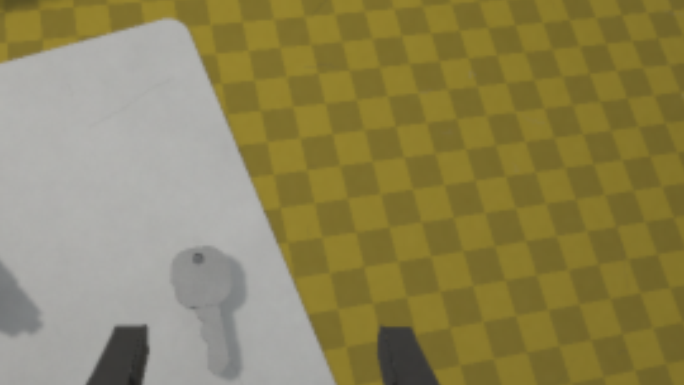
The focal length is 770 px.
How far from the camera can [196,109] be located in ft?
0.94

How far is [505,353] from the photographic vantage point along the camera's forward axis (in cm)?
29.0

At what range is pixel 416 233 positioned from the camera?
295 millimetres

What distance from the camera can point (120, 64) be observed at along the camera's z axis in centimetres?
28.3

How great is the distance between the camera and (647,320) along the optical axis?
1.012 ft

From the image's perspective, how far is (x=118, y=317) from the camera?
0.841ft

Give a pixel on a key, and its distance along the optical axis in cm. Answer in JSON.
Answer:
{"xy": [203, 297], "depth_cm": 26.2}
